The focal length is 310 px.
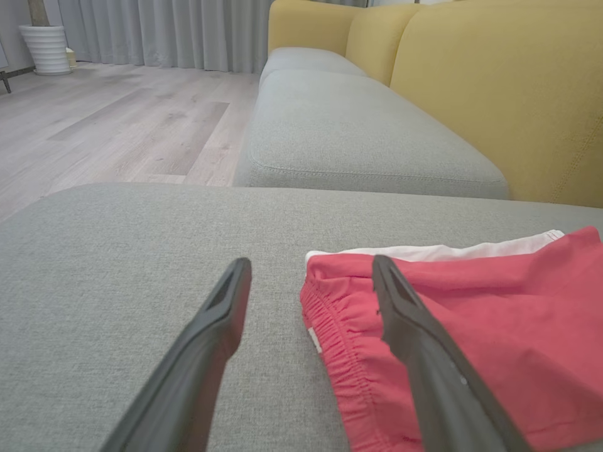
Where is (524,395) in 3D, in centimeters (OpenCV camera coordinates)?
(11.5, 8.8, 14.7)

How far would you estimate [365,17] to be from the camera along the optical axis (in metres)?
1.96

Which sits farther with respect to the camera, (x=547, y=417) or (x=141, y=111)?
(x=141, y=111)

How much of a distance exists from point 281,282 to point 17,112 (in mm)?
2323

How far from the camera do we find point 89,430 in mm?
154

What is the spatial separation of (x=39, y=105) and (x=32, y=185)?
1.21 metres

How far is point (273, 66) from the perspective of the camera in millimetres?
1659

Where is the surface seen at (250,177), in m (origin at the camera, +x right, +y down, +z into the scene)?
(-0.094, -0.091, 0.580)

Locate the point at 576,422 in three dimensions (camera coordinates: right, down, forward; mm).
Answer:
(147, 105, 148)

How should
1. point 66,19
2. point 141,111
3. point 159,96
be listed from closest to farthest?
point 141,111, point 159,96, point 66,19

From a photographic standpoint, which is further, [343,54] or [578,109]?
[343,54]

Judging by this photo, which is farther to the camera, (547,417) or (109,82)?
(109,82)

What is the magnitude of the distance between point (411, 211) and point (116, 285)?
31.7 cm

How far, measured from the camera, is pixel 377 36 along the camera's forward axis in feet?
5.45

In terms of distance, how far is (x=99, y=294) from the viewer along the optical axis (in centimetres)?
23.1

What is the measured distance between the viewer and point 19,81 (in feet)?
7.78

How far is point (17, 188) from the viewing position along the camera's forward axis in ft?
3.50

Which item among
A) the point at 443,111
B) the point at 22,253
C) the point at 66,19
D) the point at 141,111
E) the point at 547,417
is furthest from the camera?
the point at 66,19

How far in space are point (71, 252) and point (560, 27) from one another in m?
0.88

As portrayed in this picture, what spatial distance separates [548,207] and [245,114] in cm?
190.9

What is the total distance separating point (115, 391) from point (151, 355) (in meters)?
0.03

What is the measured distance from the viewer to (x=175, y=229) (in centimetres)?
30.7

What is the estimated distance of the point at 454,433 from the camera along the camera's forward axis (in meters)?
0.05
